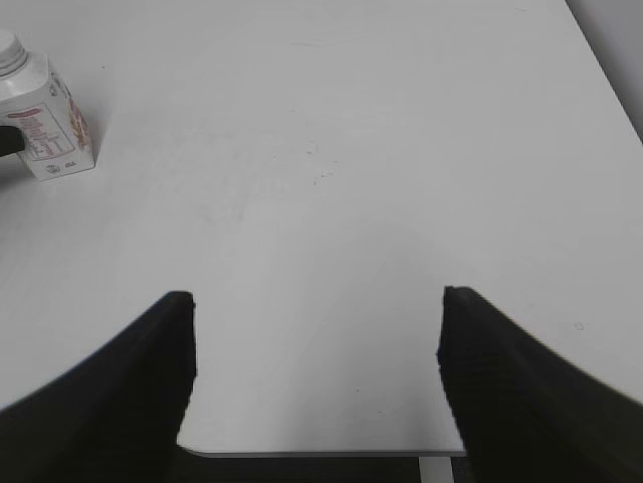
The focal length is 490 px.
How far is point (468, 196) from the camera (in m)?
0.436
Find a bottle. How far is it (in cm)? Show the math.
Position in the image: (40, 121)
Edges: (14, 34), (60, 176)
Size in pixels = sqrt((60 - 14)**2 + (176 - 34)**2) = 149 px
Physical size ~ 12.1 cm
Distance = focal length * physical size / size in pixels = 490 * 12.1 / 149 = 39.8 cm
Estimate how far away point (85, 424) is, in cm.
6.9
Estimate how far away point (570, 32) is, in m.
0.578
